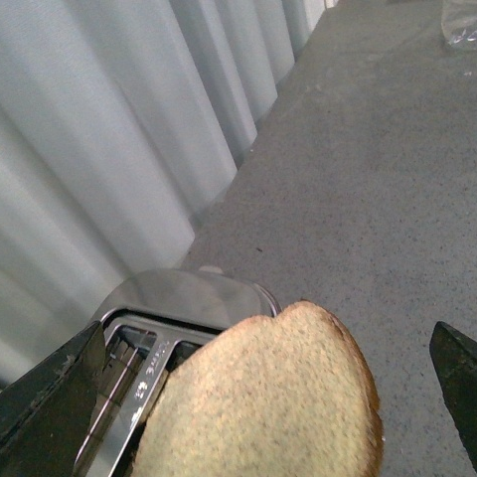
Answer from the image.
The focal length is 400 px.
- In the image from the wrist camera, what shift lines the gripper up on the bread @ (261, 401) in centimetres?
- 1 centimetre right / 8 centimetres down
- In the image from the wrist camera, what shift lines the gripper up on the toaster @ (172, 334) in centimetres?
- 5 centimetres left / 12 centimetres down
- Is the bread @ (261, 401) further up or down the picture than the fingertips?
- Down
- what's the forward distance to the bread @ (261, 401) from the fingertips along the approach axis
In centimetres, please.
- About 4 centimetres
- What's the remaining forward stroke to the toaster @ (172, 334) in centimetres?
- About 13 centimetres
